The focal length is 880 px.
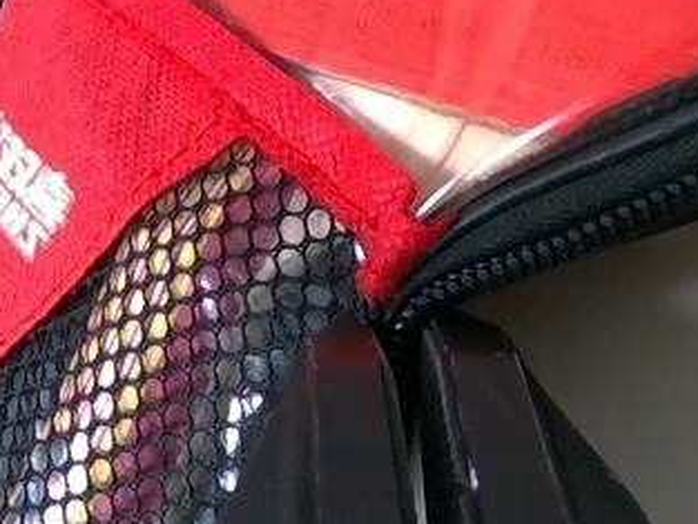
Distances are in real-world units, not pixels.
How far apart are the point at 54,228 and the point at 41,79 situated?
0.025 metres

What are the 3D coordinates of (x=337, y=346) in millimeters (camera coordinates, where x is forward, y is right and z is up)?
(83, -1, -8)

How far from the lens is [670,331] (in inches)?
3.94

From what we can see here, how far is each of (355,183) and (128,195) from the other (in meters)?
0.038

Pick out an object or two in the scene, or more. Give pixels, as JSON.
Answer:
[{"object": "zip", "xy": [391, 331]}]

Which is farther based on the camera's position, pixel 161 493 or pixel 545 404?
pixel 161 493

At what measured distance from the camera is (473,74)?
10.8cm

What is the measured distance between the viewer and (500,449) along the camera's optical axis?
70mm

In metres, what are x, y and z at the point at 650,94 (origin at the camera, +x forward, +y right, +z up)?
(0.081, 0.027, 0.015)

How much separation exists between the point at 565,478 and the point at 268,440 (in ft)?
0.079

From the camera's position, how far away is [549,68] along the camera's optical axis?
101mm

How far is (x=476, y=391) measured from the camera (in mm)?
76

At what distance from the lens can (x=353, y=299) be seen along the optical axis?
0.320 ft

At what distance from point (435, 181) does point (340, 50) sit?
2.3 centimetres

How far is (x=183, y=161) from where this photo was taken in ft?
0.371

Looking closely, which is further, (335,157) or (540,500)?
(335,157)

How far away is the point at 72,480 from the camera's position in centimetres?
11.5
